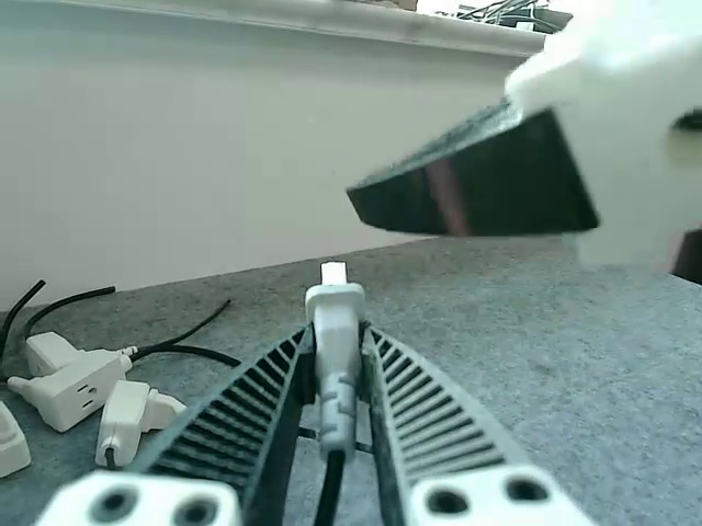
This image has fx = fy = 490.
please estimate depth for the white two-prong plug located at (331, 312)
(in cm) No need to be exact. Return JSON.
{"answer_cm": 13}
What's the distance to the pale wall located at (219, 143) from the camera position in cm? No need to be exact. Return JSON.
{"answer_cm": 46}
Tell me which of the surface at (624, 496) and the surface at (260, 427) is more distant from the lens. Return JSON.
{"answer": "surface at (624, 496)"}
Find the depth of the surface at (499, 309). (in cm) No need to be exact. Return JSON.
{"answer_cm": 50}
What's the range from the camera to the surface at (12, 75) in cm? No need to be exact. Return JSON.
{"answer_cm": 36}
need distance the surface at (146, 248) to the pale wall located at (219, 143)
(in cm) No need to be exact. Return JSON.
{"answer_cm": 12}
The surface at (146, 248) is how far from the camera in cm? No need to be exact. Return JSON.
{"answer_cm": 47}
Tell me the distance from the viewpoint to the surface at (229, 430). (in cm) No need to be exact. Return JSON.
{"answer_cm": 9}
